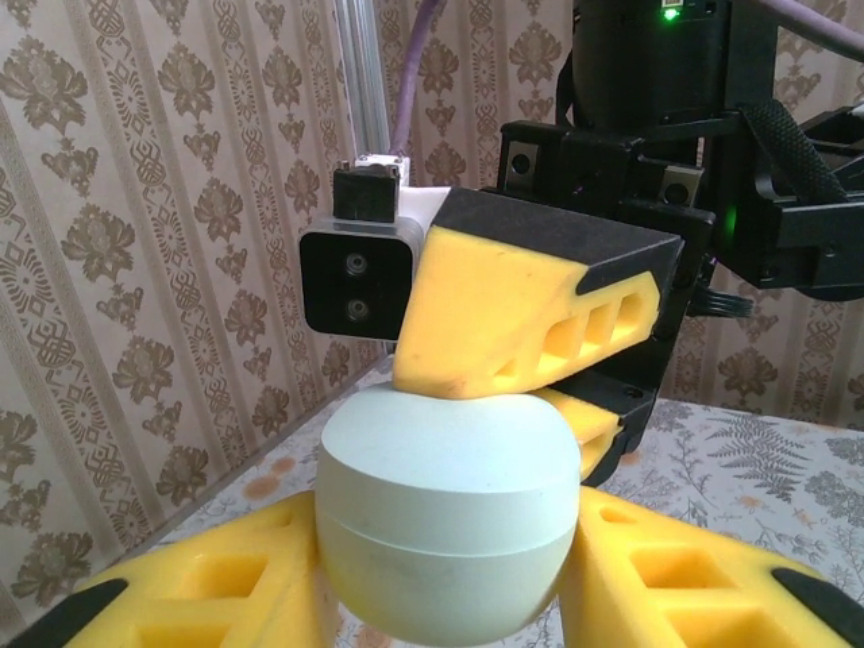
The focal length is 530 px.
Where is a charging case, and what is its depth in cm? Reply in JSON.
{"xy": [448, 498], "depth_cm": 6.2}
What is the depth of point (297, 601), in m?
0.062
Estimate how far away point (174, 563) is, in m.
0.065
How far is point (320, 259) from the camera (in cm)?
18.4
